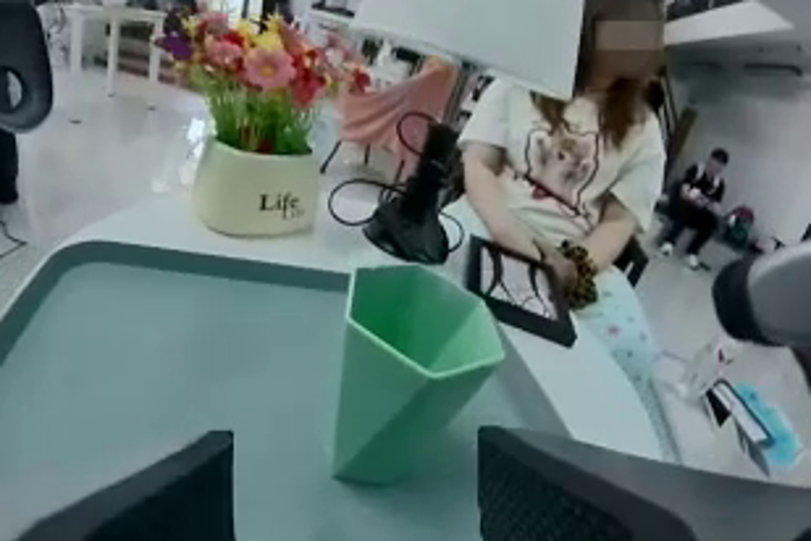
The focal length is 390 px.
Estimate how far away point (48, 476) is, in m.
0.130
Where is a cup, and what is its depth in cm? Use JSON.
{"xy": [408, 371], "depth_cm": 12.7}
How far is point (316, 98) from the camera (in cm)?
30.6
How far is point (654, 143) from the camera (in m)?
0.765
